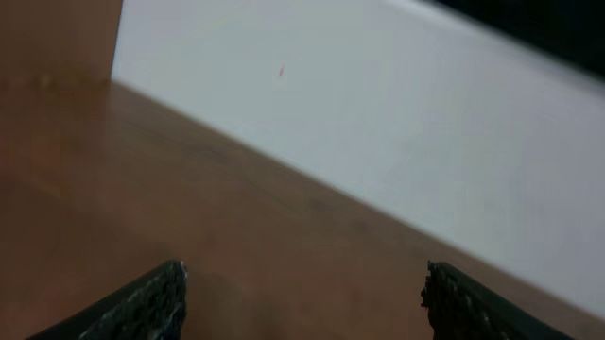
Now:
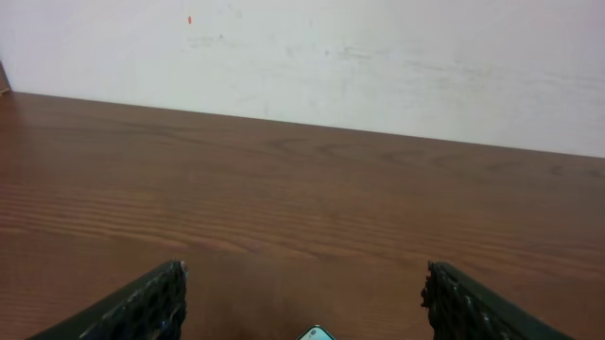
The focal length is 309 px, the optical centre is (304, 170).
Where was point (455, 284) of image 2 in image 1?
on the gripper
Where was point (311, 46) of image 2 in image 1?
[376, 129]
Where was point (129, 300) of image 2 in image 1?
on the gripper
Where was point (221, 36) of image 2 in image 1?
[301, 95]
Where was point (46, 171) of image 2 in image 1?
[115, 161]
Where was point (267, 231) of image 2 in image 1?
[289, 291]
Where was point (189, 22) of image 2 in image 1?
[280, 74]
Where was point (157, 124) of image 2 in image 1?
[217, 149]
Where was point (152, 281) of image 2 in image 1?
on the gripper
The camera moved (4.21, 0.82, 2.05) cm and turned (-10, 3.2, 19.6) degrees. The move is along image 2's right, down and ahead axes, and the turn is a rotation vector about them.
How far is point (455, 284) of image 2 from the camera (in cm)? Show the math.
Match in image 1: it moves with the camera, so can't triangulate
Depth: about 7.9 cm
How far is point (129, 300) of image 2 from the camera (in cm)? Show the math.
Match in image 1: it moves with the camera, so can't triangulate
Depth: about 6.9 cm
